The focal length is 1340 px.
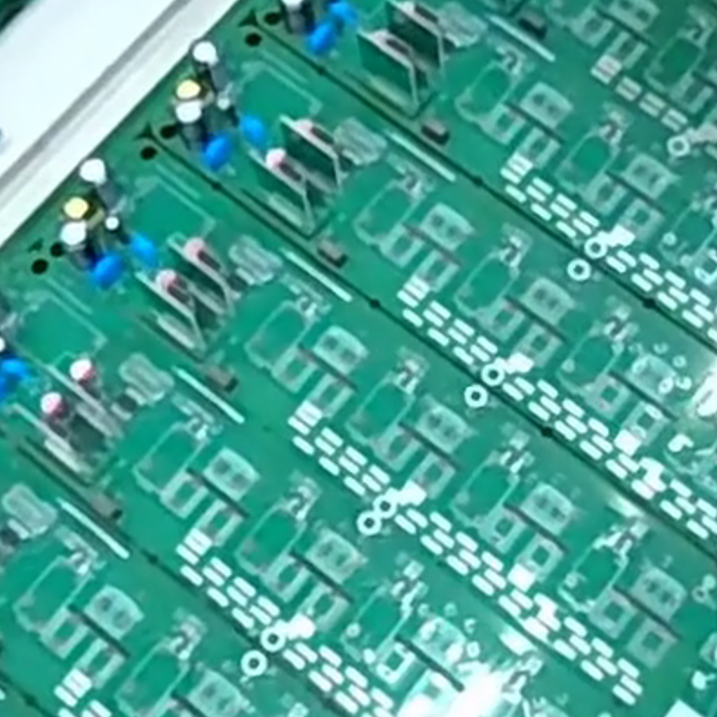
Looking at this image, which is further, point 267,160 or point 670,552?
point 267,160

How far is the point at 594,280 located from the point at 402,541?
9.4 centimetres

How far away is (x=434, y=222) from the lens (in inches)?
15.64

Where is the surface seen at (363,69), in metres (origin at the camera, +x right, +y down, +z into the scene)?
(0.002, -0.088, 0.413)

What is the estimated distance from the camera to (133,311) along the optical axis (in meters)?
0.393

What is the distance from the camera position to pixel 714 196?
39.1 centimetres

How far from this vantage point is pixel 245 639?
0.360 metres

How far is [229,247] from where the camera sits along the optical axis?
397 mm

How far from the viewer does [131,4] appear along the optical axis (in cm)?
41.4

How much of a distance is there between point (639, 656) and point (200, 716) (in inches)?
4.63

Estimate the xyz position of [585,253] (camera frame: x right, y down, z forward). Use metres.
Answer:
(0.066, -0.031, 0.389)

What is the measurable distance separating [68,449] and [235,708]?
8.6 cm

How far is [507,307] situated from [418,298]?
0.026 m

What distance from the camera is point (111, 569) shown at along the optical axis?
369 mm

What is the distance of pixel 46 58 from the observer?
1.345 ft

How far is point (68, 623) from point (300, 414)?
0.085 metres

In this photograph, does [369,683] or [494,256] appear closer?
[369,683]

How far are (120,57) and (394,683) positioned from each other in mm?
202

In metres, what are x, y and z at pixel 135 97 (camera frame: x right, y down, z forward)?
(-0.067, -0.078, 0.412)

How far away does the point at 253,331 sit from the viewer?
0.389m

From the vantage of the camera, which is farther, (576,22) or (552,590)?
(576,22)
